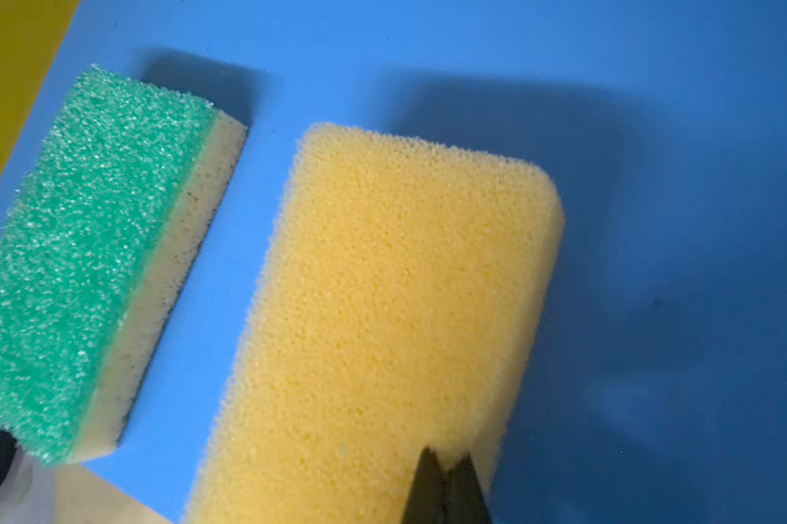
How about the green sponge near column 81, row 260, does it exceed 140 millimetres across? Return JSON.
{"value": false}

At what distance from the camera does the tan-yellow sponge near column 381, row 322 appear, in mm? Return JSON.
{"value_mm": 91}

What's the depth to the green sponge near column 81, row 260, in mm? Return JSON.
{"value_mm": 141}

